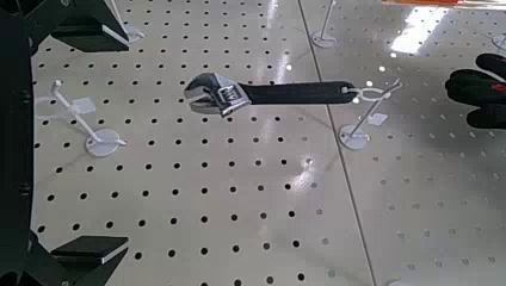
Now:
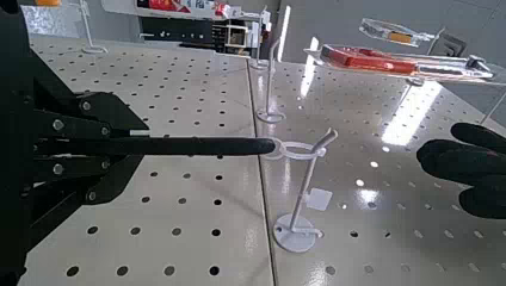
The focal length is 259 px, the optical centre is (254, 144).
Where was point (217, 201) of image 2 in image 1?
[300, 119]
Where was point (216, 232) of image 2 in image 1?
[305, 139]
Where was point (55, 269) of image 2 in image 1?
[222, 163]
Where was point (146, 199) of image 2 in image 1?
[254, 119]
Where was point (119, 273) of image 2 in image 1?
[257, 164]
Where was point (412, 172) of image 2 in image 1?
[435, 90]
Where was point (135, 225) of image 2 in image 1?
[254, 136]
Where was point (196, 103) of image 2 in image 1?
[260, 30]
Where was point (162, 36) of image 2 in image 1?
out of view
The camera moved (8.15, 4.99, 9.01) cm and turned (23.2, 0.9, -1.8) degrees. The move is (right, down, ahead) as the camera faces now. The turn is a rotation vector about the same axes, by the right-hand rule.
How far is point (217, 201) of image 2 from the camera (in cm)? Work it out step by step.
Match in image 1: (300, 119)
Lens distortion: small
Corrected for the turn = (300, 119) rotated by (-23.2, -0.9, 1.8) degrees = (297, 228)
Shift in x = 297 - 217 = 80 px
Pixels from centre = 297 - 254 = 43 px
Depth = (focal length · move right - pixels from centre · move ahead) / shift = (259 · 8.15 - 43 · 9.01) / 80 = (2110.85 - 387.43) / 80 = 1723.42 / 80 = 21.5 cm
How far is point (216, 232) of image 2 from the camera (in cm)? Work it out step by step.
Match in image 1: (305, 139)
Lens distortion: small
Corrected for the turn = (305, 139) rotated by (-23.2, -0.9, 1.8) degrees = (303, 251)
Shift in x = 303 - 216 = 87 px
Pixels from centre = 303 - 254 = 49 px
Depth = (focal length · move right - pixels from centre · move ahead) / shift = (259 · 8.15 - 49 · 9.01) / 87 = (2110.85 - 441.49) / 87 = 1669.36 / 87 = 19.2 cm
